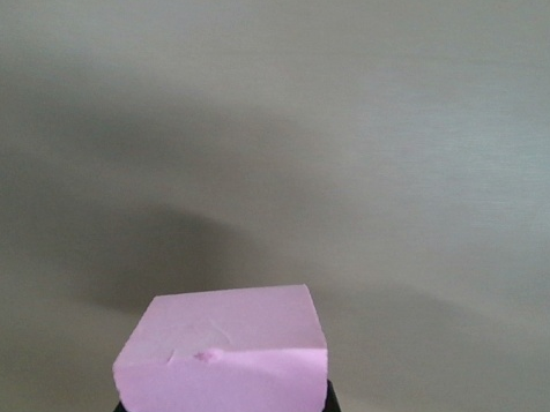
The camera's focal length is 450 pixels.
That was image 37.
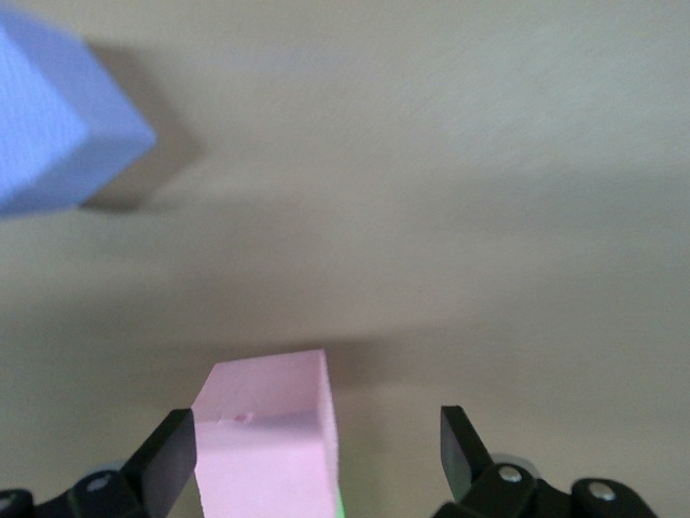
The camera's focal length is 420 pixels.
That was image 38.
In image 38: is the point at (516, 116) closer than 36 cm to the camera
yes
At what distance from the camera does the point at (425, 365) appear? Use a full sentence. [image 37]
The camera is separated from the point at (425, 365) by 28.2 cm.
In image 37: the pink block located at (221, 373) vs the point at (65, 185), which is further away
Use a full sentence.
Of the pair the pink block located at (221, 373) and the point at (65, 185), the one farther out is the point at (65, 185).
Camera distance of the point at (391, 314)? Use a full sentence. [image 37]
The range from the camera to the point at (391, 314) is 27.9 cm.
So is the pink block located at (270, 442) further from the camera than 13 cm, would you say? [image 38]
yes
